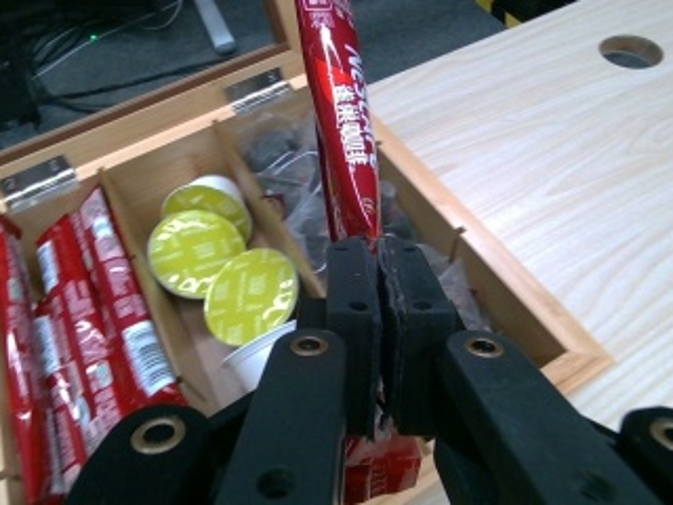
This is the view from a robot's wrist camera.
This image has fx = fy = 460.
Q1. distance camera the wooden box at (539, 348)
A1. approximately 19.0 cm

Q2. distance camera the bare worktop at (623, 211)
A2. approximately 30.0 cm

Q3. distance camera pixel (276, 386)
A3. approximately 6.3 cm

Q4. distance camera the green pods at (249, 297)
A4. approximately 23.2 cm

Q5. distance camera pixel (379, 150)
A5. approximately 24.5 cm

Q6. distance camera the dark packets at (291, 158)
A6. approximately 26.4 cm

Q7. Which lies at the greater depth: pixel (1, 95) or pixel (47, 453)?
A7. pixel (1, 95)

Q8. Is pixel (41, 219) more remote from the camera than pixel (392, 62)? Reply YES or NO.
A8. NO

